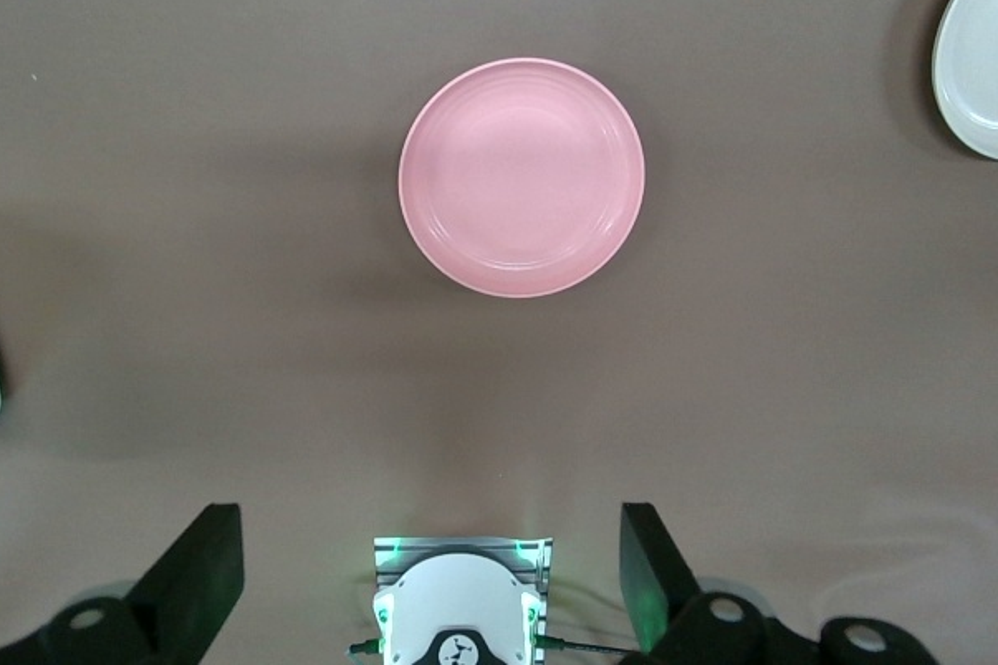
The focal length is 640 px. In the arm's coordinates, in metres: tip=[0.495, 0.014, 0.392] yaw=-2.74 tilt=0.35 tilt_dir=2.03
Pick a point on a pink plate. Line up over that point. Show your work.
Pink plate: at (522, 179)
Where the gripper would land: (448, 147)
Error right in the picture ≈ 0.060 m
Error up in the picture ≈ -0.029 m
Picture right, in the arm's axes = (cos(yaw), sin(yaw)) = (cos(-2.74), sin(-2.74)) = (-0.920, -0.391)
Picture up, in the arm's axes = (-sin(yaw), cos(yaw)) = (0.391, -0.920)
Move = error right * picture right + error up * picture up = 0.060 * (-0.920, -0.391) + (-0.029) * (0.391, -0.920) = (-0.067, 0.003) m
New position = tip + move = (0.495, 0.014) + (-0.067, 0.003) = (0.428, 0.017) m
Distance to move = sqrt((-0.067)^2 + 0.003^2) = 0.067 m
Already lined up (within 0.02 m)? 0.067 >= 0.02, so no
